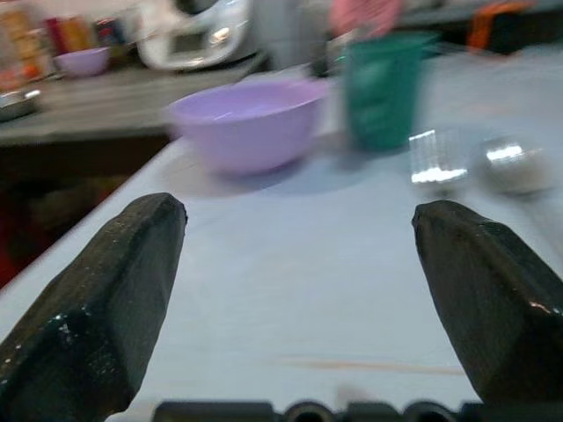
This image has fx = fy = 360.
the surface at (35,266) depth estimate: 9.2 inches
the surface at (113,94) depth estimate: 29.9 inches
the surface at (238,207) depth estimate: 10.6 inches
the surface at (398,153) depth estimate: 12.4 inches
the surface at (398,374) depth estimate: 5.5 inches
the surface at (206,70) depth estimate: 34.0 inches
